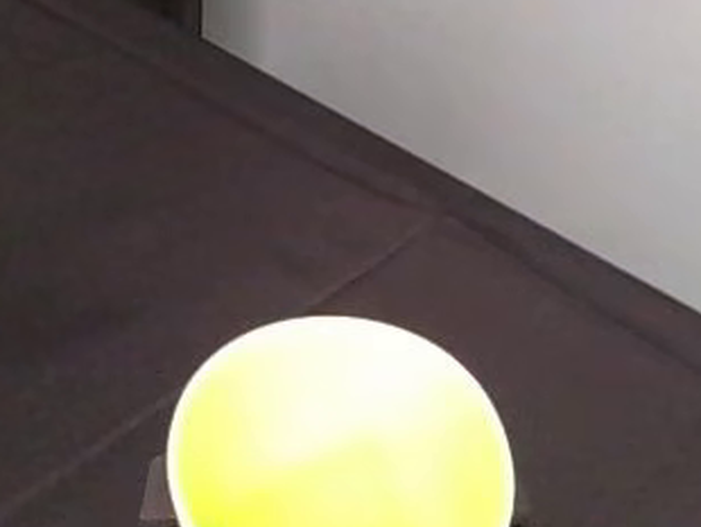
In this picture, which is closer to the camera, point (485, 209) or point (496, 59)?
point (485, 209)

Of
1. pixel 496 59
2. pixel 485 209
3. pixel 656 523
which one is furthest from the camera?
pixel 496 59

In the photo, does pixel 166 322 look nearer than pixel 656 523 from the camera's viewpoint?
No

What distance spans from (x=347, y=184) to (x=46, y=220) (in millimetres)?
158

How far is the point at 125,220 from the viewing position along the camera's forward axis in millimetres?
437

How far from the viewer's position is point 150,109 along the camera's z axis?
0.518m

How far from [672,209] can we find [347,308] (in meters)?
0.392

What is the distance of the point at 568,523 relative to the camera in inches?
13.10

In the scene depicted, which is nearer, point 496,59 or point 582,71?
point 582,71

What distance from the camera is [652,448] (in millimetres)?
363

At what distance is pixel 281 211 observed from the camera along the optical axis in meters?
0.457

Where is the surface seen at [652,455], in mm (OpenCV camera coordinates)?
(116, 74, 361)

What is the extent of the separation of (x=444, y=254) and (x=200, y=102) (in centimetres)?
18.6

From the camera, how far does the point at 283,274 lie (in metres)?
0.420

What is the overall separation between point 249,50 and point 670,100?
48.1 cm

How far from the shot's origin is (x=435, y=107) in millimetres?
828

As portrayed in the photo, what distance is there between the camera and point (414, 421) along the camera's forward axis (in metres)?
0.176

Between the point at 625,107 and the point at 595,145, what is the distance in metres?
0.043

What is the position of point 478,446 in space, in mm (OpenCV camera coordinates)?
(23, 33, 165)

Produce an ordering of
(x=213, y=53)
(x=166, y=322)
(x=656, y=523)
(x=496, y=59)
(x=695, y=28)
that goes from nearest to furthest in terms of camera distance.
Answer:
1. (x=656, y=523)
2. (x=166, y=322)
3. (x=213, y=53)
4. (x=695, y=28)
5. (x=496, y=59)

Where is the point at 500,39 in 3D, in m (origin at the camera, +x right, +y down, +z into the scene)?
(0.125, -0.188, 0.747)

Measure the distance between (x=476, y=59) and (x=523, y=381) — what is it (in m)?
0.454

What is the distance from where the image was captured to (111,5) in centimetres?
62.1
